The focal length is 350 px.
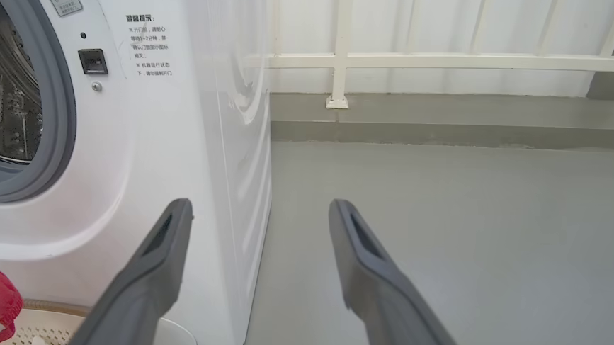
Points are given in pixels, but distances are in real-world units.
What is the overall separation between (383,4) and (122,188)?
1.088 metres

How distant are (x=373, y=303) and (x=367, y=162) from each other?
3.299ft

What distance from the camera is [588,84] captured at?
4.475 ft

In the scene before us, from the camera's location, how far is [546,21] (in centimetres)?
114.3

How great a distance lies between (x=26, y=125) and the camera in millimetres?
606

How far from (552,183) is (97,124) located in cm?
109.7

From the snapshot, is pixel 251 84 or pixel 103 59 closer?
pixel 103 59

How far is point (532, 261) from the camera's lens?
0.763 metres

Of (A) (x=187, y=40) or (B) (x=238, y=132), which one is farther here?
(B) (x=238, y=132)

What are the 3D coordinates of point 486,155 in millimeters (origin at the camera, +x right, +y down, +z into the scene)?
(522, -50, 1129)

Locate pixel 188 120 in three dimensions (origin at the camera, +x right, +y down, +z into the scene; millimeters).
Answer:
(-102, -45, 286)

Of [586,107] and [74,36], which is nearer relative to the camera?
[74,36]

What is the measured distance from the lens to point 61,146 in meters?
0.321

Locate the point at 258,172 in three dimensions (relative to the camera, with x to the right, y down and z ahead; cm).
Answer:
(-8.8, -0.1, 60.1)

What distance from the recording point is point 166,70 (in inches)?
10.43

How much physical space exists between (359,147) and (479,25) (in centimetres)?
50.4

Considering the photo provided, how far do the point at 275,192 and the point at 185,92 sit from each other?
656 millimetres

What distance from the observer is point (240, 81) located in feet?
1.392

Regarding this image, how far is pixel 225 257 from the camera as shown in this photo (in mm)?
392

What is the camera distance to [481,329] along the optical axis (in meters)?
0.617

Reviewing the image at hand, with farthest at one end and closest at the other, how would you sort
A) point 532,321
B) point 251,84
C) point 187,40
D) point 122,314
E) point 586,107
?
point 586,107
point 532,321
point 251,84
point 187,40
point 122,314

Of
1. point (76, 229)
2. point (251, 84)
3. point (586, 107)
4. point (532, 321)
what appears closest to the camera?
point (76, 229)

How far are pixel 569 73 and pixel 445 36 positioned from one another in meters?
0.482
